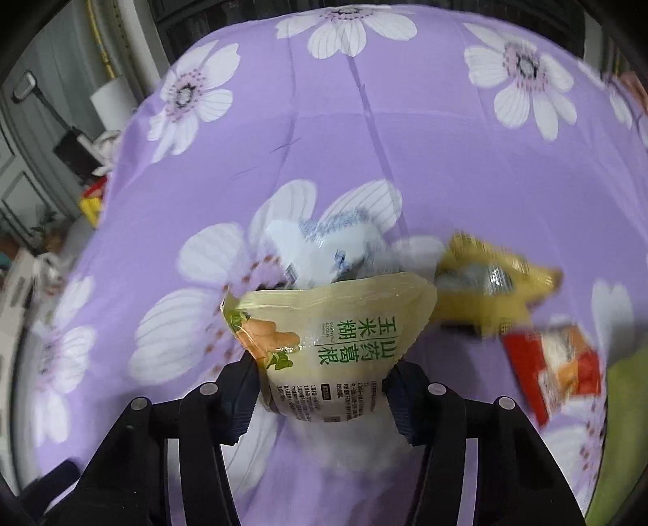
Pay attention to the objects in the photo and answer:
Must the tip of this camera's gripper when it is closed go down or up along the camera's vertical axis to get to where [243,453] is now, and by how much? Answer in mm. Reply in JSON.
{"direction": "down", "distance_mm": 67}

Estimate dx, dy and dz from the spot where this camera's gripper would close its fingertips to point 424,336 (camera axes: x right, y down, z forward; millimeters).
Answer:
(61, 0, 12)

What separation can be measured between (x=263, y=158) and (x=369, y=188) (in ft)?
0.456

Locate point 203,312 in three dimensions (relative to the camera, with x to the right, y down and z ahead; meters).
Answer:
(-0.089, 0.027, 0.171)

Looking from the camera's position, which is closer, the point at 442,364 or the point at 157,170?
the point at 442,364

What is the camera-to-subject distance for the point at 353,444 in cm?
11.3

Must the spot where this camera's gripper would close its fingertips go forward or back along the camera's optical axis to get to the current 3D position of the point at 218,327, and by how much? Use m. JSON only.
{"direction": "forward", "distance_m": 0.033}

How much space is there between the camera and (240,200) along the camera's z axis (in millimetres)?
233

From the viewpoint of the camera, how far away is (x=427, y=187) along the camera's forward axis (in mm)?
208

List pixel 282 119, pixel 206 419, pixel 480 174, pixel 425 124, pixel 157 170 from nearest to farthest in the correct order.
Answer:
1. pixel 206 419
2. pixel 480 174
3. pixel 425 124
4. pixel 282 119
5. pixel 157 170

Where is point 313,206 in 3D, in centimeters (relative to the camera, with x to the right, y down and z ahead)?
(-0.8, -6.2, 21.3)

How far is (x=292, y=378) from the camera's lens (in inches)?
3.59

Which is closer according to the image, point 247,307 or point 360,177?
point 247,307

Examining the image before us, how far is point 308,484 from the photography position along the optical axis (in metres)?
0.102

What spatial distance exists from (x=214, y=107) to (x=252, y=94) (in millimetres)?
75

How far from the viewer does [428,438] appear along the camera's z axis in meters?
0.064

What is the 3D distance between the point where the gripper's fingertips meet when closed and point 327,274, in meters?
0.038

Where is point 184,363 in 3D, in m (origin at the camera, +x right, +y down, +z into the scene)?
(-0.097, 0.061, 0.150)

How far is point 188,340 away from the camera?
160mm

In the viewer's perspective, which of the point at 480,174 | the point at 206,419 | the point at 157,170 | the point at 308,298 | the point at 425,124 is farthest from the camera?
the point at 157,170

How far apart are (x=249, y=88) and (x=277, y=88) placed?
0.049 meters

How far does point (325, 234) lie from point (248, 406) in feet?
0.311

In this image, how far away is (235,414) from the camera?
2.75 inches

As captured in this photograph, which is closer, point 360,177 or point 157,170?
point 360,177

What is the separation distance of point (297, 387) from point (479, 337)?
117mm

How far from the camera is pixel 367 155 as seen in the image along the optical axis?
241 millimetres

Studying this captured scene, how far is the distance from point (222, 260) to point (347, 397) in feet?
0.499
